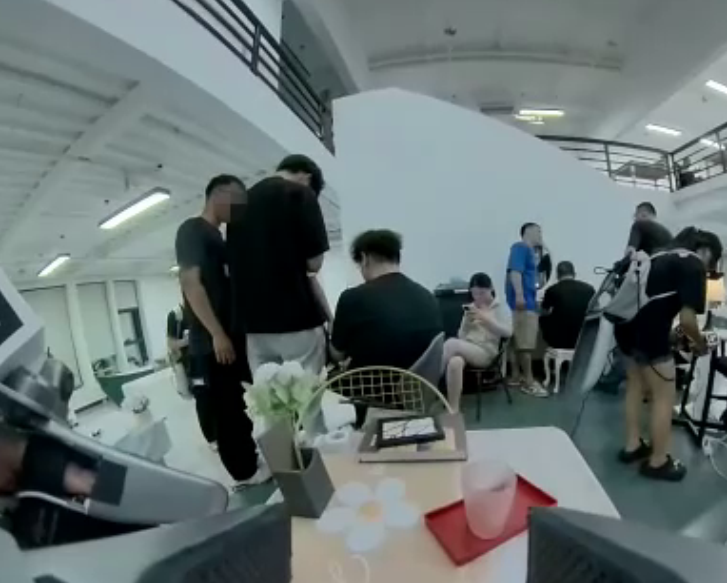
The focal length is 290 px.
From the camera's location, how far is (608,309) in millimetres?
1077

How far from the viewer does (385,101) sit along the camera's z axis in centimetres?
338.0

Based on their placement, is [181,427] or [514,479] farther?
[181,427]

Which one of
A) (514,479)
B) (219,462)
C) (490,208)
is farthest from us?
(490,208)

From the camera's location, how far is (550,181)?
2.939 metres

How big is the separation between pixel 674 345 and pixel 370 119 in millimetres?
3666

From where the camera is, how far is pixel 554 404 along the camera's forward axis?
1898 mm

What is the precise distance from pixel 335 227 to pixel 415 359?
8.945 ft

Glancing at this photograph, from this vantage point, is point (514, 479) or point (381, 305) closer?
point (514, 479)

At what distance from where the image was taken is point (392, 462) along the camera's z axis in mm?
529

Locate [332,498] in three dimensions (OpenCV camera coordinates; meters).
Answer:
(-0.069, 0.369, 0.437)

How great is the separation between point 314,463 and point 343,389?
62.5 centimetres

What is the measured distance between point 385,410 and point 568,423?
1.603 metres

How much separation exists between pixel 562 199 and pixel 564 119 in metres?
2.189

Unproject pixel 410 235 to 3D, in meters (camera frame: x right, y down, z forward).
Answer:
(0.501, -0.628, 3.190)

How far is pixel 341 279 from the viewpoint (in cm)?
349.7

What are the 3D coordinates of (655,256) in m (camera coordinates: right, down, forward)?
(1.364, -0.258, 0.991)

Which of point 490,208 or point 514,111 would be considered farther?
point 514,111

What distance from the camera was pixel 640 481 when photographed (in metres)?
0.834

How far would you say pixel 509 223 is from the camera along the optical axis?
2966mm

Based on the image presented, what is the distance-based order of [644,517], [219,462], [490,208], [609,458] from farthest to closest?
[490,208] → [219,462] → [609,458] → [644,517]

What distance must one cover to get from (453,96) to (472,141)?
1466 millimetres

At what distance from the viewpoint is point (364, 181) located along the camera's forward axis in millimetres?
3377
